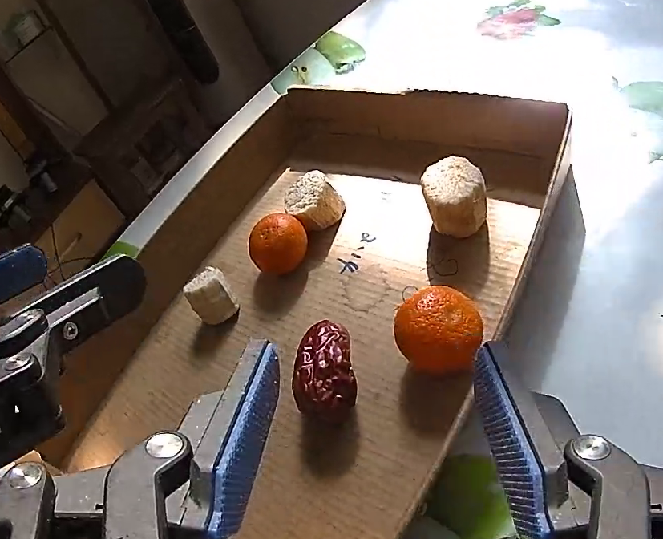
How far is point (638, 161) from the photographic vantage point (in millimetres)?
226

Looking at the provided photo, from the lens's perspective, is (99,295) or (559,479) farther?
(99,295)

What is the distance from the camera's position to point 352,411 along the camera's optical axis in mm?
209

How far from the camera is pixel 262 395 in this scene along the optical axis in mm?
108

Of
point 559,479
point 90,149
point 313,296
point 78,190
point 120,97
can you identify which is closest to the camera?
point 559,479

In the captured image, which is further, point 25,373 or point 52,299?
point 52,299

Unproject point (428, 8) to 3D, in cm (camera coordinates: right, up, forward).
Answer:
(9.3, 25.7, 43.1)

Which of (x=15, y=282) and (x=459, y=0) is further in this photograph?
(x=459, y=0)

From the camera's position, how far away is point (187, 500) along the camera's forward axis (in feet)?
0.245

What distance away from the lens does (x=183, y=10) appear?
5.289 feet

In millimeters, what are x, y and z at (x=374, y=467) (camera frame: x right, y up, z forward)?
(16, -81, 189)

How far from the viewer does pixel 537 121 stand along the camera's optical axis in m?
0.237

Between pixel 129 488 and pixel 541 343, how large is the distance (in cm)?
17.3

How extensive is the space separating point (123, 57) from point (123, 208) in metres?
0.618

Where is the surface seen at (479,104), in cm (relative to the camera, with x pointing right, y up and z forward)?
(8.2, 9.1, 25.4)

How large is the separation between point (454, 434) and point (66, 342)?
0.121 metres

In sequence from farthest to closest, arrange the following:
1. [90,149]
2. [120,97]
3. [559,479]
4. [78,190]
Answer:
1. [120,97]
2. [78,190]
3. [90,149]
4. [559,479]

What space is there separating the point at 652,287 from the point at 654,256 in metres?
0.018

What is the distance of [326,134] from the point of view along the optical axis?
13.48 inches

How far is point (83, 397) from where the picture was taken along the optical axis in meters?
0.263

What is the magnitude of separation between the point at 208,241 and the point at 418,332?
176mm

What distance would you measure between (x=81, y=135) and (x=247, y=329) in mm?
1885

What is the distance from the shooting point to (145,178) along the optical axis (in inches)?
61.29
